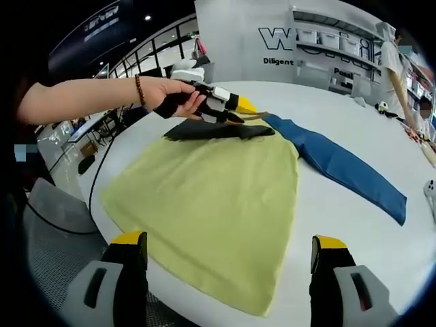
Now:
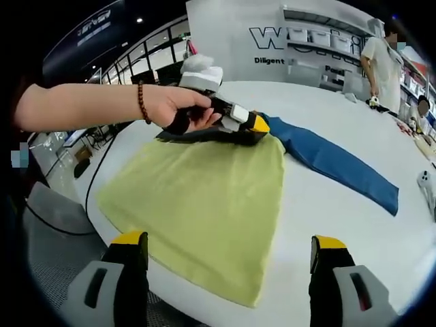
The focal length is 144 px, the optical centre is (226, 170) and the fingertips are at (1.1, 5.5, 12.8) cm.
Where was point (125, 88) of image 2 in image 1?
[125, 80]
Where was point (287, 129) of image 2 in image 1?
[300, 132]
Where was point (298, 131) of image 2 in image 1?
[310, 135]
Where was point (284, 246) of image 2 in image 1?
[297, 255]
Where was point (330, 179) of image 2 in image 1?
[343, 187]
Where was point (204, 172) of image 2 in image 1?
[213, 173]
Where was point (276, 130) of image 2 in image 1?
[290, 133]
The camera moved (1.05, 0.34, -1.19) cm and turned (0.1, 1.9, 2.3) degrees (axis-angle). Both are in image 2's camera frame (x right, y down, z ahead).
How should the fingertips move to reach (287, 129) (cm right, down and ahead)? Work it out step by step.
In image 1: (300, 132)
Lens distortion: too large to triangulate
Depth ≈ 30.5 cm
Right of the camera ≈ 14.2 cm
Down from the camera ≈ -9.7 cm
Offset = (right, down, depth) - fingertips = (14.2, -9.7, 30.5) - (1.1, 5.5, 12.8) = (13.1, -15.2, 17.7) cm
Is that point where the fingertips would close? no
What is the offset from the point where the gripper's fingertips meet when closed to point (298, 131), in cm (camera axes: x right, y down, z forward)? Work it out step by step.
In image 1: (310, 135)
Lens distortion: too large to triangulate
Depth ≈ 29.2 cm
Right of the camera ≈ 16.4 cm
Down from the camera ≈ -8.9 cm
Offset = (right, down, depth) - fingertips = (16.4, -8.9, 29.2) - (1.1, 5.5, 12.8) = (15.3, -14.4, 16.4) cm
Is that point where the fingertips would close? no
